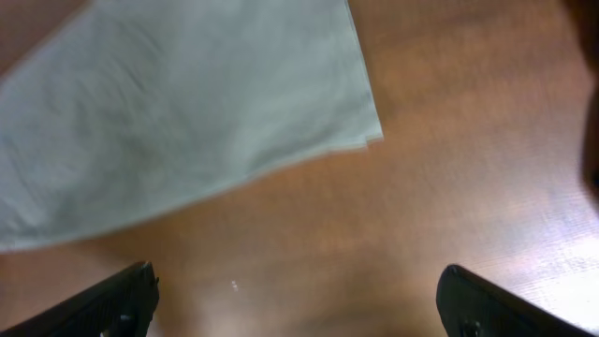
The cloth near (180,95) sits 37.7 cm from the camera.
